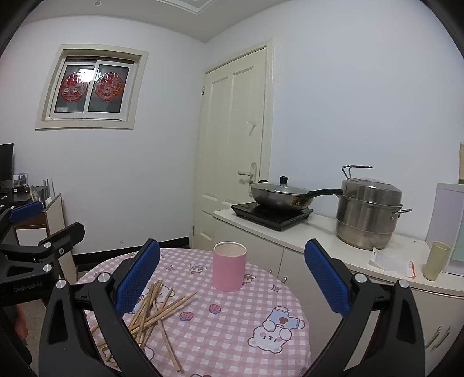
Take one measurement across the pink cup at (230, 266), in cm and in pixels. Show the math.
Real size ≈ 7.5 cm
Edges: (212, 266), (245, 267)
Size in the image = sqrt((245 - 212)^2 + (267 - 266)^2) = 33 px
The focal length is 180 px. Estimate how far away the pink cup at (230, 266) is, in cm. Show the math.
Distance = focal length * real size / size in the image = 180 * 7.5 / 33 = 40.9 cm
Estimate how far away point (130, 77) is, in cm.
130.5
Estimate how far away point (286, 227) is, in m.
0.706
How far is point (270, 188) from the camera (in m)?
0.819
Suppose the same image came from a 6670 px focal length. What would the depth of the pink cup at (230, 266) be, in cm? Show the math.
Distance = focal length * real size / size in the image = 6670 * 7.5 / 33 = 1515.9 cm
